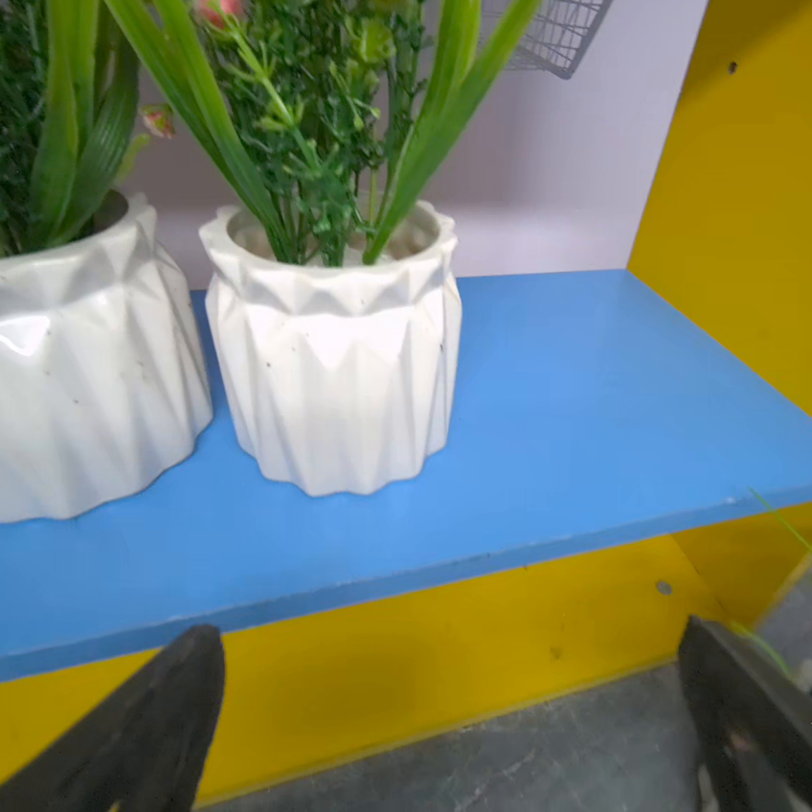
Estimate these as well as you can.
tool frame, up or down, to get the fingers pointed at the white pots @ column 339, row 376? Up.
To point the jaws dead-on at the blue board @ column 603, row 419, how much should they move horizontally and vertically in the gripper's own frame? Right: 76 mm, then down: 27 mm.
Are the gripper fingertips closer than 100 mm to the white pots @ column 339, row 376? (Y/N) Y.
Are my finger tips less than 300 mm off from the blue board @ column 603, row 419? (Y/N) Y.
